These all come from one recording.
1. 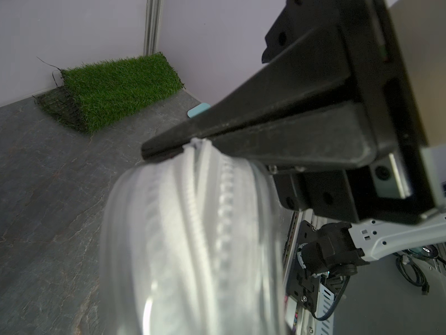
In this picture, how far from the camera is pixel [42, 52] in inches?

16.2 inches.

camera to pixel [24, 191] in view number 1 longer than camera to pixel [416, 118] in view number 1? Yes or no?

Yes.

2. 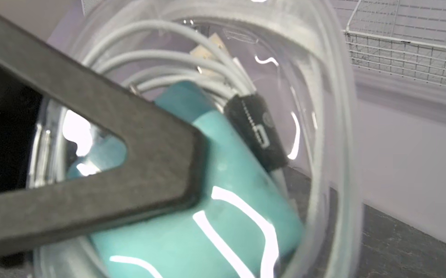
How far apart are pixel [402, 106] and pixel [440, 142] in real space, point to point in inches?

3.0 inches.

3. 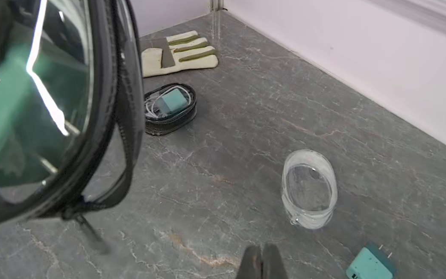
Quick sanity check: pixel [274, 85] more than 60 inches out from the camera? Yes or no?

No.

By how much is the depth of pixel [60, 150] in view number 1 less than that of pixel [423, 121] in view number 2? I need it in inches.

5.9 inches.

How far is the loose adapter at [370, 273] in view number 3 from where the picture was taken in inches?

13.4 inches.

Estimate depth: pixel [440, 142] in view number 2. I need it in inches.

20.6 inches.

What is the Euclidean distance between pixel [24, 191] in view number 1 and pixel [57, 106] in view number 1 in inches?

8.2 inches.

